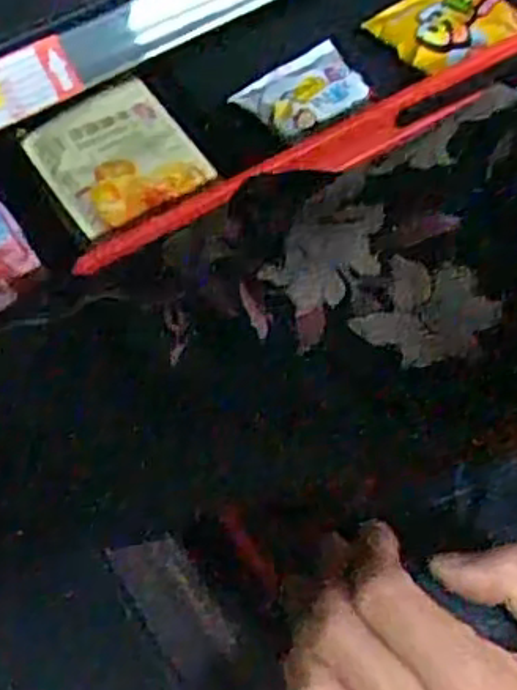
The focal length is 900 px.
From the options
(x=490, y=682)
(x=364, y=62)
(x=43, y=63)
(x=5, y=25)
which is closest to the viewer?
(x=490, y=682)

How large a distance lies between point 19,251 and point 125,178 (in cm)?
11.2

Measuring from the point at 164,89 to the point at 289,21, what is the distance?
0.145 meters

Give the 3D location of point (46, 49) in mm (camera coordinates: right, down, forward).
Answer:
(-131, -182, 546)

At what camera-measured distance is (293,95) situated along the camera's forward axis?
874mm

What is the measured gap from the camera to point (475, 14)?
3.058ft

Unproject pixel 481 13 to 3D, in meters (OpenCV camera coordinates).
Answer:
(0.235, -0.349, 0.933)

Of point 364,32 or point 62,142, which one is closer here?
point 62,142

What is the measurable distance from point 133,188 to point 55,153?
0.320 feet

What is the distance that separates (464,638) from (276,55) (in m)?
0.712

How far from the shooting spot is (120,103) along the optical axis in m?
0.821

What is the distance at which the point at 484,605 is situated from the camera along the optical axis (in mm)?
320

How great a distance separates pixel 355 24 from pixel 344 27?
0.016 meters

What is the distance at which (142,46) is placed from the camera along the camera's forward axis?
0.586 metres

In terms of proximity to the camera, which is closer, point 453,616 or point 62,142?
point 453,616

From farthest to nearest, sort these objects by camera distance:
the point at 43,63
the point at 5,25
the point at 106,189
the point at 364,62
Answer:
the point at 364,62 → the point at 106,189 → the point at 5,25 → the point at 43,63

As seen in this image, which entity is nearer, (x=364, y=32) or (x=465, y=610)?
(x=465, y=610)

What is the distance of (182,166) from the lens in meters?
0.808

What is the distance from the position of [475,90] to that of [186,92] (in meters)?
0.275

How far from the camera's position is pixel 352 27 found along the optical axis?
37.15 inches

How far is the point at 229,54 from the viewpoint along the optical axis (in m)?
0.855

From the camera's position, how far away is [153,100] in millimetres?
826

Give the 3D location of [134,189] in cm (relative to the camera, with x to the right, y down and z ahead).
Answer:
(-10.7, -13.5, 77.6)
